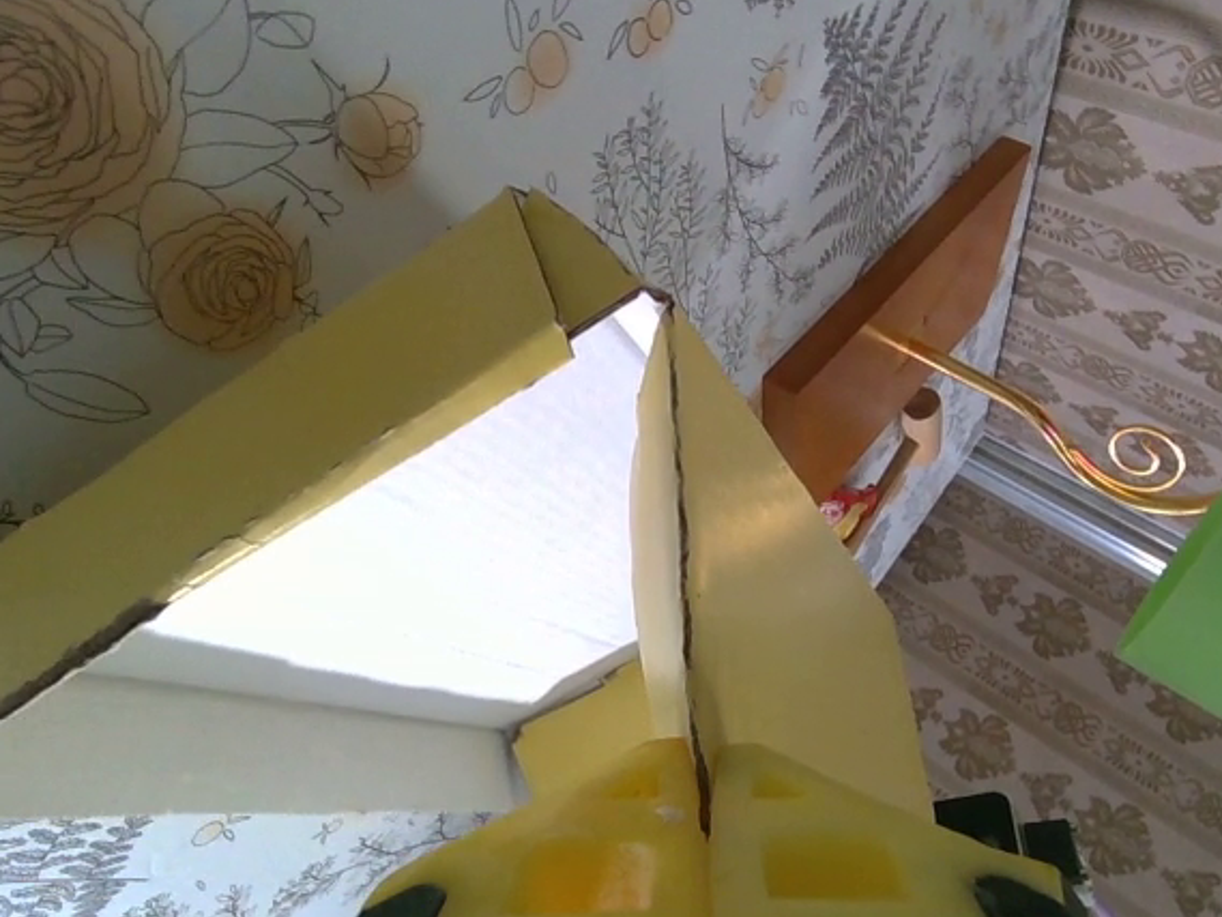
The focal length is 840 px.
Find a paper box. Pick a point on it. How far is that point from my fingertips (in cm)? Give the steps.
Where the fingertips would meet: pixel (710, 786), depth ≈ 9.4 cm
Paper box: pixel (495, 490), depth ≈ 19.1 cm
Ahead = object depth − fingertip depth = 19.1 − 9.4 = 9.7 cm
Right of the fingertips ≈ -4.7 cm
Down from the fingertips ≈ -3.2 cm
Straight-line distance = √(ahead² + right² + down²) = √(9.7² + (-4.7)² + (-3.2)²) = 11.2 cm
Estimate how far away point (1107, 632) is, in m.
0.813
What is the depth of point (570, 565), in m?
0.230
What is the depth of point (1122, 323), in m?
0.617
